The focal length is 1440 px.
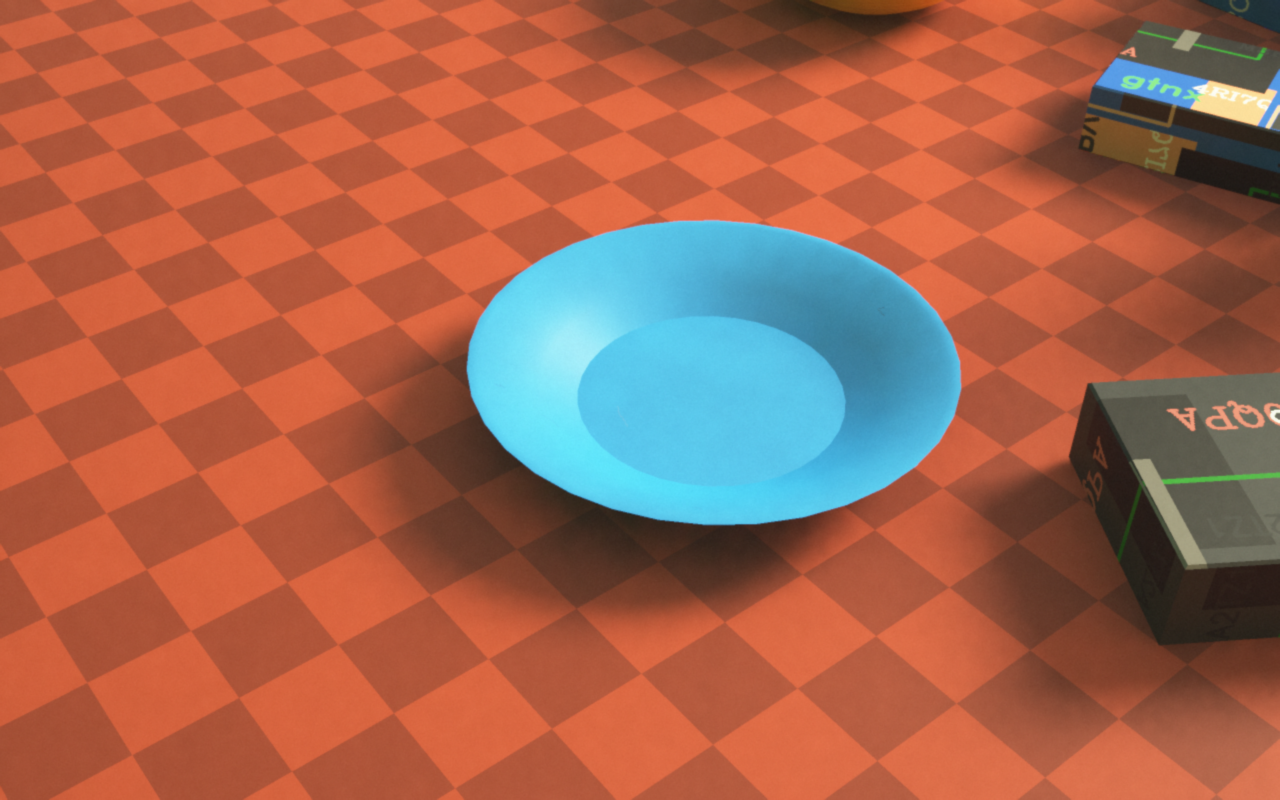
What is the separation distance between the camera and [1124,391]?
0.405 meters

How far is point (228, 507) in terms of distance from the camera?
16.14 inches

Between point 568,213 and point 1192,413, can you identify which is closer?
point 1192,413

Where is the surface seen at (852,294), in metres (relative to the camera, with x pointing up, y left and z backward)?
(0.034, -0.069, -0.466)

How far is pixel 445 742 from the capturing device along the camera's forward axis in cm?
34.7

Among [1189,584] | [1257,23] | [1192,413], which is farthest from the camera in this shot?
[1257,23]

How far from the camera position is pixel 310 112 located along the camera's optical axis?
1.935 ft

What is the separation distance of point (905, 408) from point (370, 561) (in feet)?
0.525

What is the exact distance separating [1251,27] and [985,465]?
13.59 inches

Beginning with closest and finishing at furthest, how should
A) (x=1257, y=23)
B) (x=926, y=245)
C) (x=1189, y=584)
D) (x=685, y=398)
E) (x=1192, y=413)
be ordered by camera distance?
1. (x=1189, y=584)
2. (x=1192, y=413)
3. (x=685, y=398)
4. (x=926, y=245)
5. (x=1257, y=23)

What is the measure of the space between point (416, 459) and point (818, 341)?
134 millimetres

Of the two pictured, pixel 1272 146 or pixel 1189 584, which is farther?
pixel 1272 146

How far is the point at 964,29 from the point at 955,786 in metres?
0.413

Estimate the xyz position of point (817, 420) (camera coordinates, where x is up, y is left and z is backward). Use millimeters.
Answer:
(-6, -54, -434)

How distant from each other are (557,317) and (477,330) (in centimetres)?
3.1

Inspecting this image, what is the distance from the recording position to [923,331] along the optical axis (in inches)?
17.50

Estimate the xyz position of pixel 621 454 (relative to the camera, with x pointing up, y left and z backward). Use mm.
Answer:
(-16, 5, -422)

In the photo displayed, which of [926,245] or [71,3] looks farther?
[71,3]

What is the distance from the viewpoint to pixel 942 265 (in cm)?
50.5

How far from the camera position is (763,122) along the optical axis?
584 millimetres

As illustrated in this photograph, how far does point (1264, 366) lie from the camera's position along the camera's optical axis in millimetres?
462

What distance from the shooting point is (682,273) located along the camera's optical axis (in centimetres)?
48.0

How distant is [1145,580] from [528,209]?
262 millimetres
